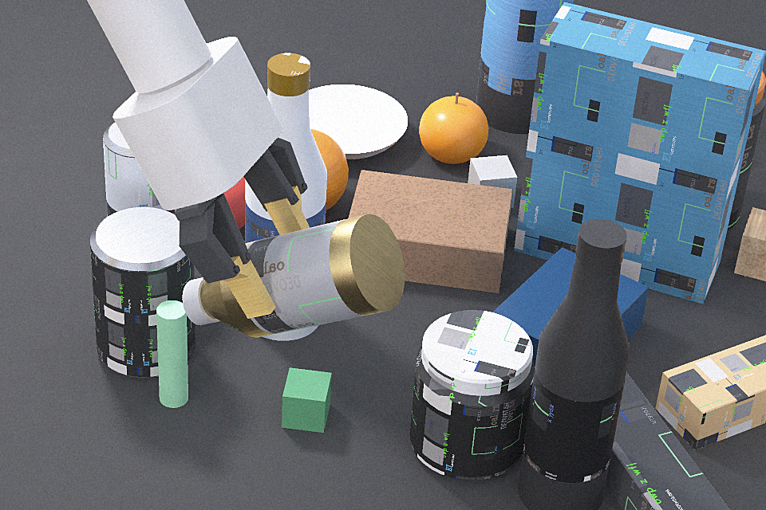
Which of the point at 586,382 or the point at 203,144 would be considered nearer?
the point at 203,144

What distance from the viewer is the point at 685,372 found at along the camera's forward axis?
1298mm

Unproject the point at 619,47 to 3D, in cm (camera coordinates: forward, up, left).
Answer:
(132.9, 15.6, -17.8)

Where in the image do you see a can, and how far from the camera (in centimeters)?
[136, 286], 125.8 centimeters

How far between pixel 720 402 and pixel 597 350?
18.1cm

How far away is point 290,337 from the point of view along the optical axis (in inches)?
53.48

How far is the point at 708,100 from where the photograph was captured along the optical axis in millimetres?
1311

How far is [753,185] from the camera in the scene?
1.55 m

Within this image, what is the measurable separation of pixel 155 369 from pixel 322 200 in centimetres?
17.6

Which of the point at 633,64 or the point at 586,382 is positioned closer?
the point at 586,382

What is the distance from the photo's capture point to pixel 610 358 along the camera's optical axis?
44.87 inches

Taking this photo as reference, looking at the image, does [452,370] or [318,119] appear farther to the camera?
[318,119]

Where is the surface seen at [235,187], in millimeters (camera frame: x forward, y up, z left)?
(1425, 54, 118)

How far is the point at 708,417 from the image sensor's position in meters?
1.27

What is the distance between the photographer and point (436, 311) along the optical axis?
139.7cm

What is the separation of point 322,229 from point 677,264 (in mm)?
432

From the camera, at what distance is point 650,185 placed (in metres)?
1.37

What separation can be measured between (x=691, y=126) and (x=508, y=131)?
0.29 m
